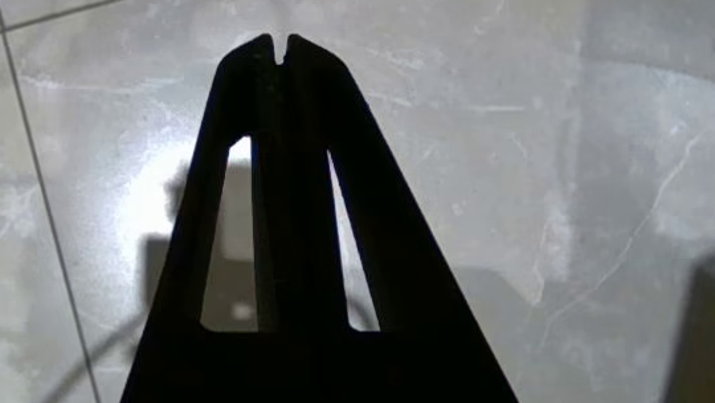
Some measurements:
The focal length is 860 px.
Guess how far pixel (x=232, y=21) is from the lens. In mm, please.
Roughly 652 millimeters from the viewpoint.
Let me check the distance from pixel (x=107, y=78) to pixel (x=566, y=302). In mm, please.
About 383 millimeters.
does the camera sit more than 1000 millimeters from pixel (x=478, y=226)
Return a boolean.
False
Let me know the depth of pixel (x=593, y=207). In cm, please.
Pixel (x=593, y=207) sits about 69.8 centimeters away.
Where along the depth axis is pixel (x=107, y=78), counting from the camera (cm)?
Roughly 63.9 centimeters.
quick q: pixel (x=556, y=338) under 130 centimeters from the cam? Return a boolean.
True
